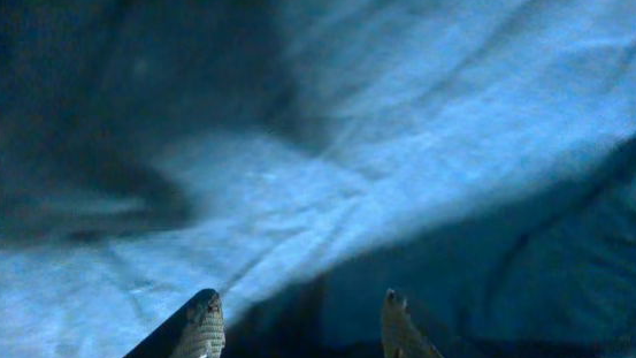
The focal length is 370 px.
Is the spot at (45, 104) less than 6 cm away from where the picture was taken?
no

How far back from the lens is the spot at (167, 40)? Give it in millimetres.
97 mm

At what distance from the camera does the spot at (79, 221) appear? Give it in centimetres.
11.0 cm

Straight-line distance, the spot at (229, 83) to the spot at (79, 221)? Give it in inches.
2.4 in

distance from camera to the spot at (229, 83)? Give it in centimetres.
10.7 cm

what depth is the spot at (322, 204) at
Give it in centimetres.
14.0 cm

